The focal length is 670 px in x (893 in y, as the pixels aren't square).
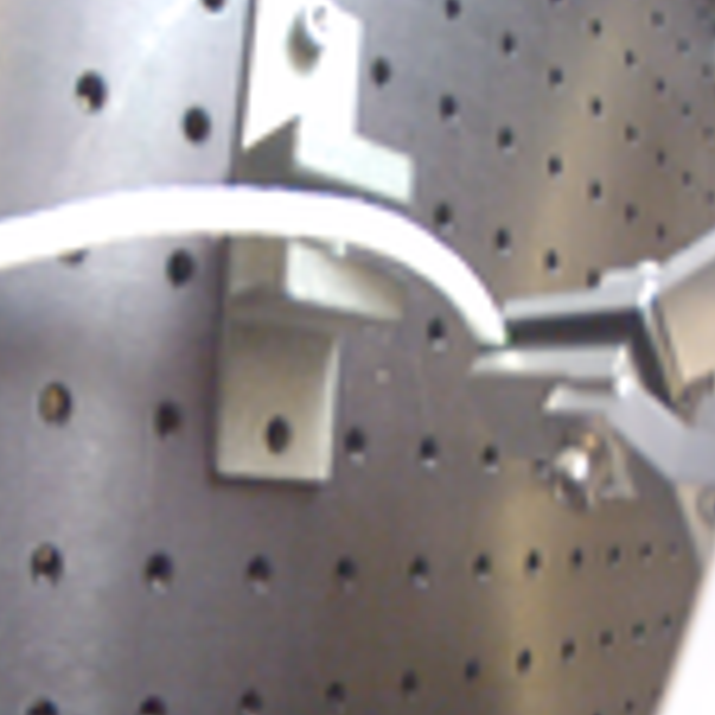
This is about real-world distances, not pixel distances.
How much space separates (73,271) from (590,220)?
0.173m

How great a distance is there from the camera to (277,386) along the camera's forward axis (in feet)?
0.490

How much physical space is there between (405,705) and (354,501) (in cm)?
4.8

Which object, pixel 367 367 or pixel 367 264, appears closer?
pixel 367 264

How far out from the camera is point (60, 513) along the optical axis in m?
0.124

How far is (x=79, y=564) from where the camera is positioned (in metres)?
0.126

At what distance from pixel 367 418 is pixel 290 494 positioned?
0.084 ft

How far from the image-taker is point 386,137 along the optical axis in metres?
0.173

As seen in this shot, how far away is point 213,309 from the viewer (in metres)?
0.145

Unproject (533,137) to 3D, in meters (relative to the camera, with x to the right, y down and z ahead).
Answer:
(0.057, -0.054, 0.208)

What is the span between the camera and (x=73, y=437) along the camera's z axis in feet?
0.413

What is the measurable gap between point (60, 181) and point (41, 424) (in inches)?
1.44

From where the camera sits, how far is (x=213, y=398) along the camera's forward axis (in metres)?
0.144

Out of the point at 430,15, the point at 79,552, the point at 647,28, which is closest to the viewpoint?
the point at 79,552

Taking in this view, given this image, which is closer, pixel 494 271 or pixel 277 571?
pixel 277 571

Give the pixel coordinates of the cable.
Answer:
[143, 213]

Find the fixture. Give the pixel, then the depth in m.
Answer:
(296,354), 0.152 m

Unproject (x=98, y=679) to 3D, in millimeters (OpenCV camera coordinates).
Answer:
(-54, 51, 128)

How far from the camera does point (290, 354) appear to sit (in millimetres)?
151
